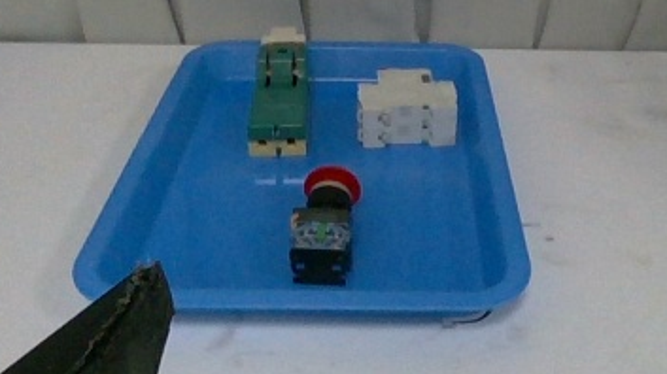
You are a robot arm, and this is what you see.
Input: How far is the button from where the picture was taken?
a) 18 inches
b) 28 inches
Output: a
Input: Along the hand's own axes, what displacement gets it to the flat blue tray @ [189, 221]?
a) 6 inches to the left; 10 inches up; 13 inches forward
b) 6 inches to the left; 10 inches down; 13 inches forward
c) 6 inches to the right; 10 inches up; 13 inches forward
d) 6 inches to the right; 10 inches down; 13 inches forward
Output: b
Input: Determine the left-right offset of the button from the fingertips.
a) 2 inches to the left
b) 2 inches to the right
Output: a
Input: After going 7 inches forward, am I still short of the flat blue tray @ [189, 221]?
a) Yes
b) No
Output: a
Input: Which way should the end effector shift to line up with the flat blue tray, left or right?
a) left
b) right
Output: a
